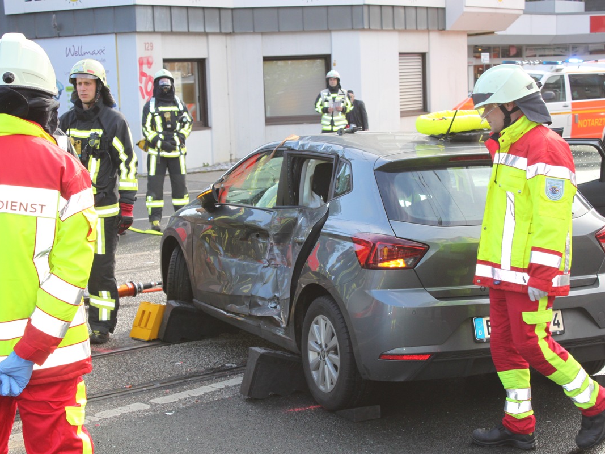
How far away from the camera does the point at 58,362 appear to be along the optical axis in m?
2.85

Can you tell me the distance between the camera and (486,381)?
519 cm

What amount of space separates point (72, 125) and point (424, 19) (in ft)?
55.3

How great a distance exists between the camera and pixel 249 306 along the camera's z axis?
17.5 ft

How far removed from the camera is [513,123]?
404 centimetres

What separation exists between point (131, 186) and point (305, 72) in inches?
581

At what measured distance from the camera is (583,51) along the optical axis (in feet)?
131

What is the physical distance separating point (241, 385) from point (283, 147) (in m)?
1.55

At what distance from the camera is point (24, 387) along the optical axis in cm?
276

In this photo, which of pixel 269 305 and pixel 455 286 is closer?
pixel 455 286

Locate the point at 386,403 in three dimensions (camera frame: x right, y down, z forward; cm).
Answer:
(48, 101, 482)

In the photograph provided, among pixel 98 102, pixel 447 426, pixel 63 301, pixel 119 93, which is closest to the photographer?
pixel 63 301

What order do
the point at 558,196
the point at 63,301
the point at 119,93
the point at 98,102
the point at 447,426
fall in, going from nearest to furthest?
1. the point at 63,301
2. the point at 558,196
3. the point at 447,426
4. the point at 98,102
5. the point at 119,93

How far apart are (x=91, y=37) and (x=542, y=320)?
15716 millimetres

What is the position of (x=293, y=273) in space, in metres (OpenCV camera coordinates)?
(-0.05, 0.27, 4.83)

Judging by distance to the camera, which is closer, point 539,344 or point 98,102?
point 539,344

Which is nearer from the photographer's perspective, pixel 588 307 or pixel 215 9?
pixel 588 307

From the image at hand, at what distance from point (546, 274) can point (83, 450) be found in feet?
7.04

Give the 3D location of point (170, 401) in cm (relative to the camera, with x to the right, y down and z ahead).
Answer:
(-79, 104, 496)

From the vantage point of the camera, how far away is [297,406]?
4.85 metres

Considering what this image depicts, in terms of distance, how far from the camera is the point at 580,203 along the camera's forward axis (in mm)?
4683

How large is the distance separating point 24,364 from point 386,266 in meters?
1.99

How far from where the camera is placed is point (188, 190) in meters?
15.4
